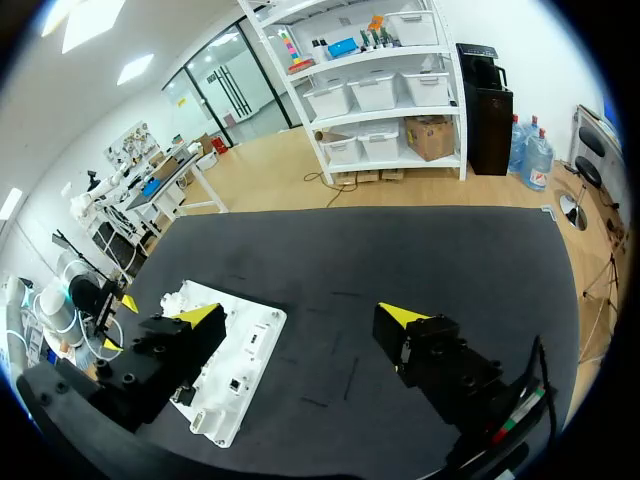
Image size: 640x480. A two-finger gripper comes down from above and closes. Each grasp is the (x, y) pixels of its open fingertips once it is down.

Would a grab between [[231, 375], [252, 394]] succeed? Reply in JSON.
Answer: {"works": true}

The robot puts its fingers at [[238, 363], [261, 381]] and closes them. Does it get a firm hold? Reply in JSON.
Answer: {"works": false, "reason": "misses"}

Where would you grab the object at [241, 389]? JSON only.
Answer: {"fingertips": [[231, 393], [249, 377]]}

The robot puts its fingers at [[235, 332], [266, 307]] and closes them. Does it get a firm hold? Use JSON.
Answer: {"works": false, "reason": "misses"}

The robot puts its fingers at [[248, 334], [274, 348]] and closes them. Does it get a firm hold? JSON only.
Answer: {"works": true}

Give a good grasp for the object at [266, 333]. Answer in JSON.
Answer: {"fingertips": [[245, 331], [281, 346]]}

